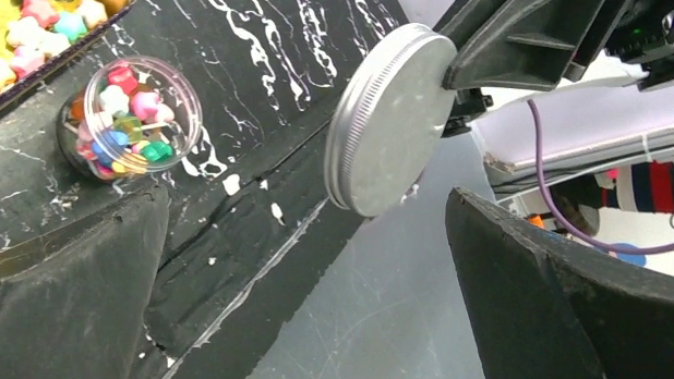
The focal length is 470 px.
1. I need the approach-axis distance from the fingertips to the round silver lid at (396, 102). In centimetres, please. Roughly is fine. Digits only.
4
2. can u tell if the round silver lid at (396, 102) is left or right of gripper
right
